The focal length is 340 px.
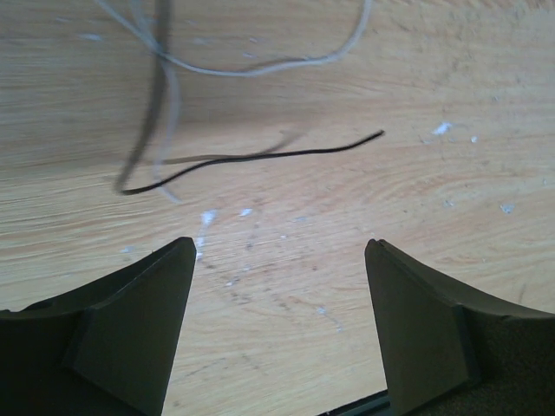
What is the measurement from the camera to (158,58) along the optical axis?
0.176 metres

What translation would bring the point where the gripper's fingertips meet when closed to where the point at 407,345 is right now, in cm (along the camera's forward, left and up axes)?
(-5.2, -4.4, -2.2)

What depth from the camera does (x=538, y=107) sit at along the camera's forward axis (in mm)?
281

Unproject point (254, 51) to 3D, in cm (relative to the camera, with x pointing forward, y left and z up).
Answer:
(19.2, 1.3, 8.9)

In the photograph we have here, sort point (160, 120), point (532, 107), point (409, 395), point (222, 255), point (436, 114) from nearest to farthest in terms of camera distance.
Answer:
point (409, 395), point (160, 120), point (222, 255), point (436, 114), point (532, 107)

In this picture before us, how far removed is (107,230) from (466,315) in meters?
0.187

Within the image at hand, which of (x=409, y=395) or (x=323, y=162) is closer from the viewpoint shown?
(x=409, y=395)

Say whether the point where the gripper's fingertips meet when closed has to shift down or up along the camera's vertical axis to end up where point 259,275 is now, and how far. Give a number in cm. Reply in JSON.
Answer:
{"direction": "down", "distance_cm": 2.9}

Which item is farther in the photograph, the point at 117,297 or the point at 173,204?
the point at 173,204

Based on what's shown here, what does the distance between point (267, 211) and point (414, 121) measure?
0.408ft

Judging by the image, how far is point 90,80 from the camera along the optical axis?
0.554 feet

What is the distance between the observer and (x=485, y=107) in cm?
26.1

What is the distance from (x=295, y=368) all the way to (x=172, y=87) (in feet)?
0.763

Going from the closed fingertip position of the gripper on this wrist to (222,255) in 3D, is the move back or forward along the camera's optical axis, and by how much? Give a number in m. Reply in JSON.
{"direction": "forward", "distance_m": 0.075}

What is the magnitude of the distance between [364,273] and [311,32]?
0.589 ft

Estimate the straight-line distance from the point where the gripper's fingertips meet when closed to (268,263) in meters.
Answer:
0.091

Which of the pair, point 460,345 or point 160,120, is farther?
point 160,120

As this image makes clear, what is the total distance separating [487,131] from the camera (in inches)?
10.64

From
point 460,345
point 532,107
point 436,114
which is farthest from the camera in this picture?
point 532,107

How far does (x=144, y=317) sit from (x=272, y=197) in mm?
138

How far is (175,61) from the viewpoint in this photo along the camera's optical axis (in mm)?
179

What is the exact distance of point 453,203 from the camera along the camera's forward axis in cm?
28.2

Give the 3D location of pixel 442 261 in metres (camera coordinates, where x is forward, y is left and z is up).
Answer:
(0.299, -0.146, -0.046)

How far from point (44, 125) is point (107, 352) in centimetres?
14.2

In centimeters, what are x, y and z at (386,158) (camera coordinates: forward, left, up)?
(24.5, -7.8, 3.7)

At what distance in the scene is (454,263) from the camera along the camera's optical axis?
0.306m

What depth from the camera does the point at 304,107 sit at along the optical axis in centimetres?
21.2
